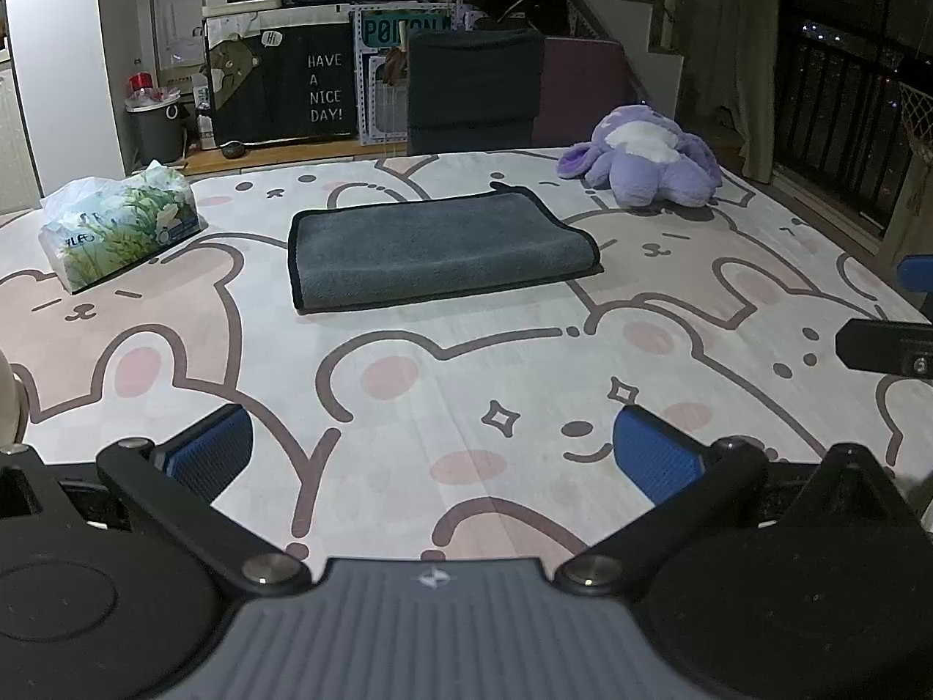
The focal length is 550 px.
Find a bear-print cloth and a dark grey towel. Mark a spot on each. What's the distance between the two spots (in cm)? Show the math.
Bear-print cloth: at (435, 430), depth ≈ 37.3 cm
Dark grey towel: at (379, 254), depth ≈ 54.0 cm
Gap in the image plane ≈ 14.2 cm
Depth gap = 54.0 - 37.3 = 16.7 cm
Distance = √(gap in the image plane² + depth gap²) = √(14.2² + 16.7²) = 21.9 cm
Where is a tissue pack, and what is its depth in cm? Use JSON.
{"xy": [102, 225], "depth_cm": 49.6}
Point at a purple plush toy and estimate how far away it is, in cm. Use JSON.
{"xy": [639, 155], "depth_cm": 66.6}
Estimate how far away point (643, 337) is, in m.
0.461
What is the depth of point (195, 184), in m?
0.719
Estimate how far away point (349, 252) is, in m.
0.542
